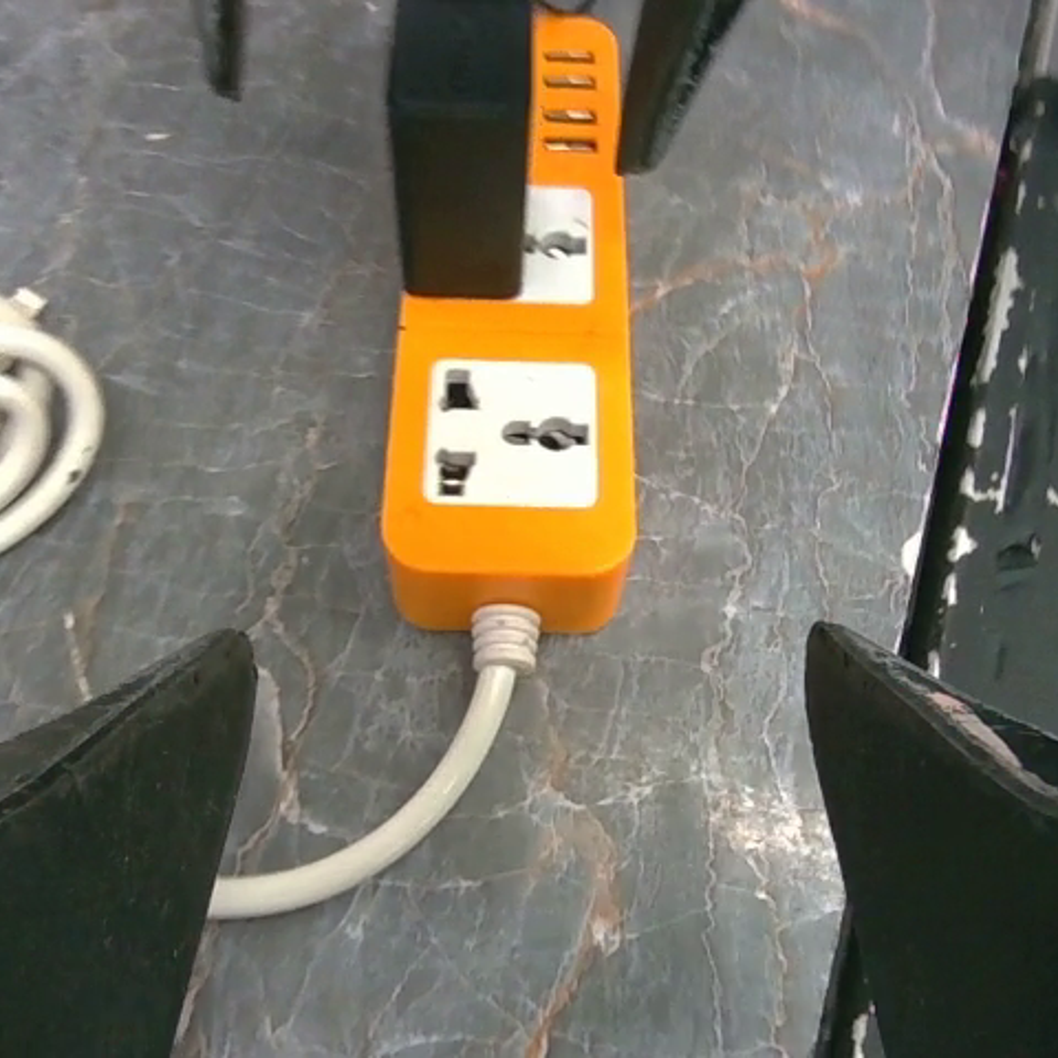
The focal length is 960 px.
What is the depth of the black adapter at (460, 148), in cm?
17.2
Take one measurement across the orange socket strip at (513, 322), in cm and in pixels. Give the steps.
Actual size ≈ 4.8 cm
Opposite edges: (402, 322), (627, 322)
Size in pixels = 627 - 402 = 225 px
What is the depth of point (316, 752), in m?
0.192
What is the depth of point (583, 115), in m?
0.234
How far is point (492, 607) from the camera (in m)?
0.189
